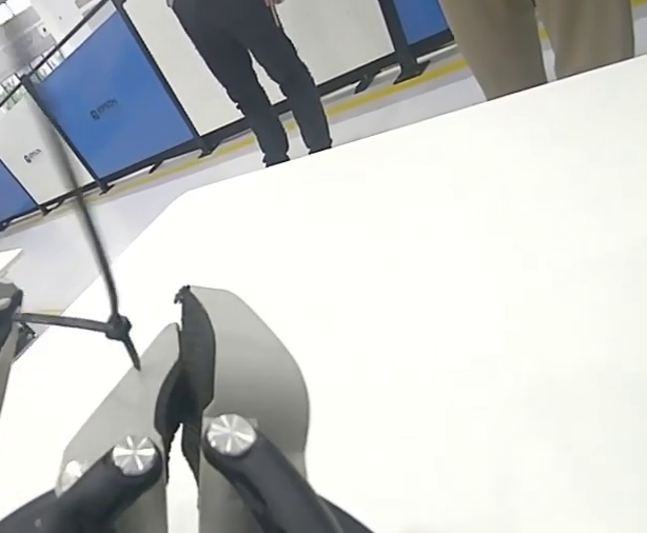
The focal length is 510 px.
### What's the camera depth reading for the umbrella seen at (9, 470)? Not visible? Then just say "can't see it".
can't see it

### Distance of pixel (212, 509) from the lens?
Maybe 0.08m.

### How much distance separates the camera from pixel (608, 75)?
The depth is 0.43m.

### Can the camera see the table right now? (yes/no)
yes

